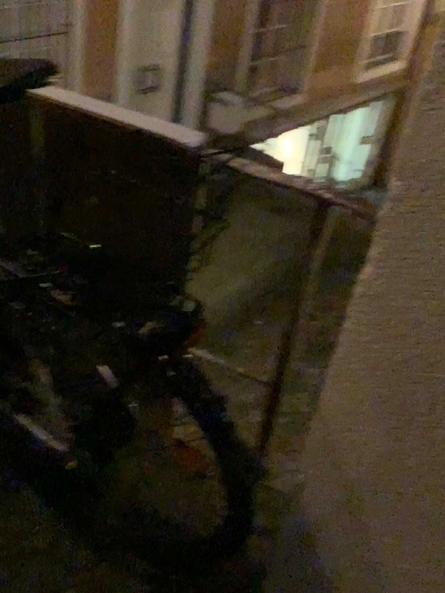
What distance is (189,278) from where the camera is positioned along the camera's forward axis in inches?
47.2

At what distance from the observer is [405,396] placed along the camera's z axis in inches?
40.7

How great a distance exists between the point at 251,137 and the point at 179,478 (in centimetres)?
85

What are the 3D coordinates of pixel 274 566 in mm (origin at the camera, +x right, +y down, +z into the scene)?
(116, 606, 1585)

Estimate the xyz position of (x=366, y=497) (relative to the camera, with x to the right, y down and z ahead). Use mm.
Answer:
(235, 329, 1161)

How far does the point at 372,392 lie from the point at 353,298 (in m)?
0.16

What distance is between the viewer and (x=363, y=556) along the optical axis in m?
1.24

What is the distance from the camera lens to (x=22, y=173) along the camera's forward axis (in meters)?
1.53

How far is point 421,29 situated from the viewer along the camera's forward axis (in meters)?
0.78

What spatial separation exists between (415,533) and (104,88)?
38.8 inches

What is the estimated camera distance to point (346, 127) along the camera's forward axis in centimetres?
87

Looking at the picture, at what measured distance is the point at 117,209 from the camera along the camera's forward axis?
147 cm

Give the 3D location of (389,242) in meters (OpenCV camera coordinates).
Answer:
(0.22, -0.07, 0.93)

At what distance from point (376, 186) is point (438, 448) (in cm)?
39

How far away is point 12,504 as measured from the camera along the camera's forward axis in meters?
1.62

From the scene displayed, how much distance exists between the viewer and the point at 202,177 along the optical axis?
1.30 metres
